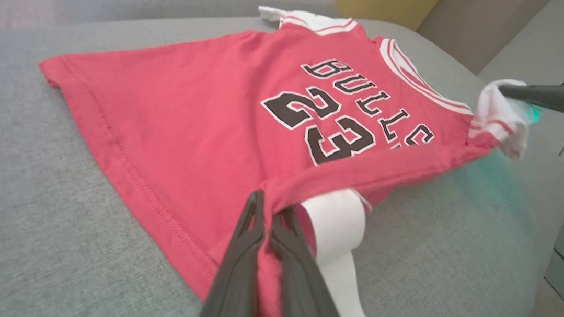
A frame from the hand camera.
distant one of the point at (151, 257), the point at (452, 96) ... the point at (452, 96)
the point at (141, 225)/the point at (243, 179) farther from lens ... the point at (243, 179)
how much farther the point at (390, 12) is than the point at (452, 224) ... 0.48 meters
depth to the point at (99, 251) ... 0.13 meters
